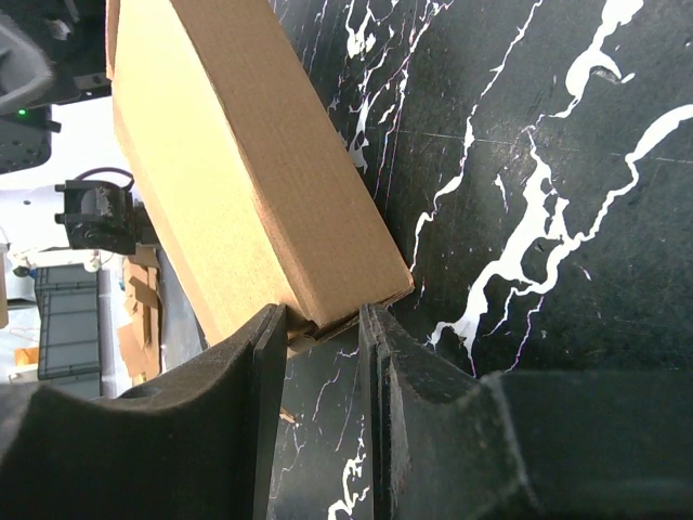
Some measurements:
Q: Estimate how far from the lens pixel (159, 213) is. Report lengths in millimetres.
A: ~251 mm
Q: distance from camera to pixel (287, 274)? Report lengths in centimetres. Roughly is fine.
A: ~15 cm
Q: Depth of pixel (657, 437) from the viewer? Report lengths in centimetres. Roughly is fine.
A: ~3 cm
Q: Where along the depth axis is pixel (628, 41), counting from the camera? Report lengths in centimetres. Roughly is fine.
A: ~9 cm
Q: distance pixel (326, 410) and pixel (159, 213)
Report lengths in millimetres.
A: ~150 mm
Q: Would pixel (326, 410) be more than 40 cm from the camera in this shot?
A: no
